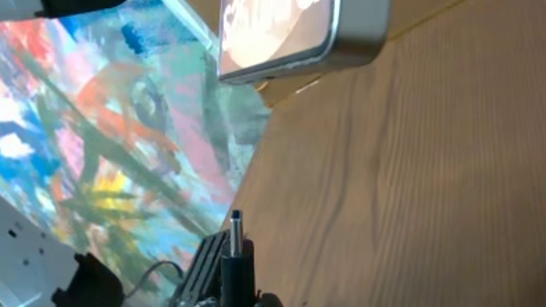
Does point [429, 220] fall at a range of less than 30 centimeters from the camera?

Nope

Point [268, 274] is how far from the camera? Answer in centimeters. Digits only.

50.3

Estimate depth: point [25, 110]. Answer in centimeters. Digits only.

115.3

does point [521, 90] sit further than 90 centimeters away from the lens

Nope

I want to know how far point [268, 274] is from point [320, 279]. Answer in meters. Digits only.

0.081

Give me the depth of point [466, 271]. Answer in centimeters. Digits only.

34.7

